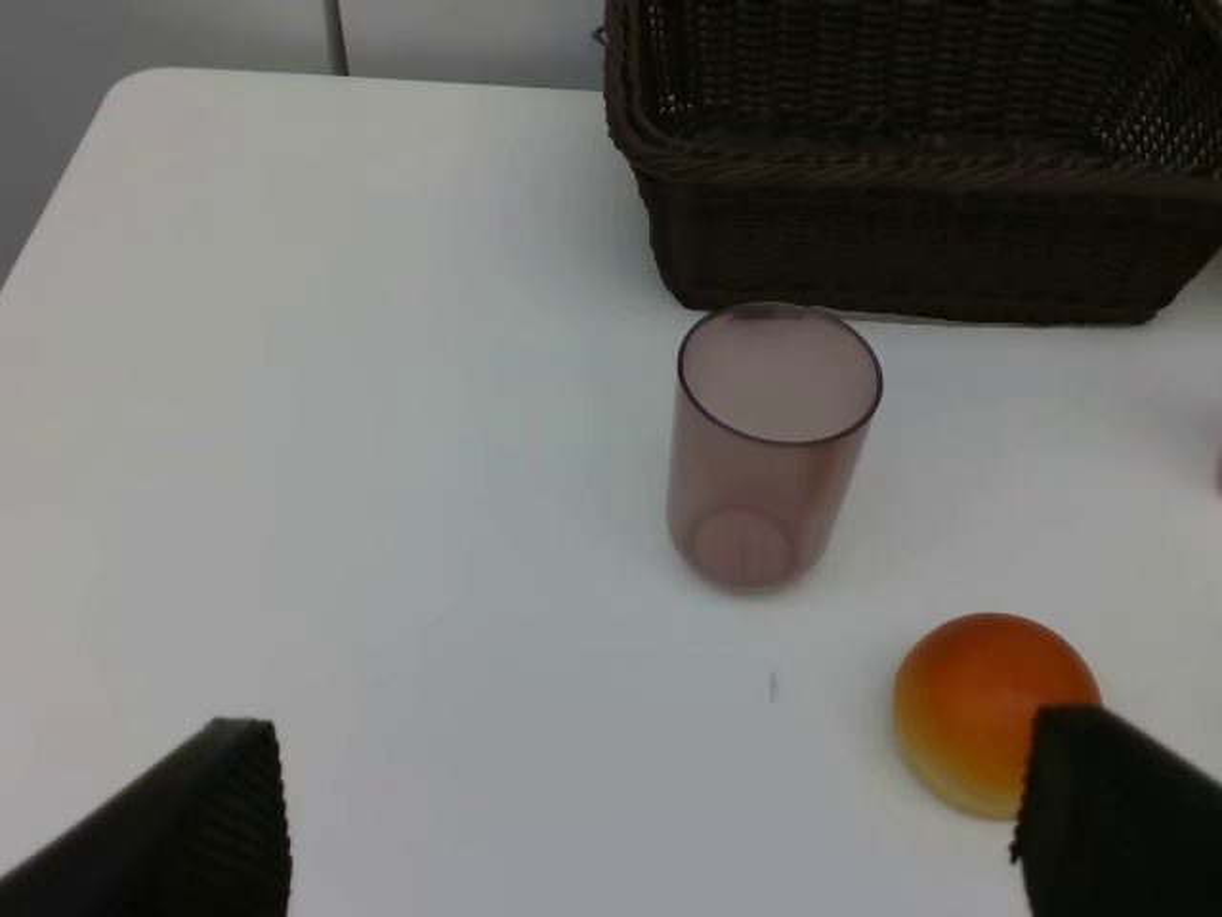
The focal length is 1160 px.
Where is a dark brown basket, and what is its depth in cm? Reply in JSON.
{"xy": [917, 230], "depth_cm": 49.8}
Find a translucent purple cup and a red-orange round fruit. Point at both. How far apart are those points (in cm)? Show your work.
Translucent purple cup: pixel (774, 446), depth ≈ 37.9 cm
Red-orange round fruit: pixel (993, 709), depth ≈ 38.2 cm
Gap in the image plane ≈ 11.2 cm
Depth gap = 38.2 − 37.9 = 0.3 cm
Total distance = √(gap in the image plane² + depth gap²) = √(11.2² + 0.3²) = 11.2 cm
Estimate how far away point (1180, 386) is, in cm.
54.6
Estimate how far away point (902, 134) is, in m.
0.649
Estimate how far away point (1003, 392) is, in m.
0.538
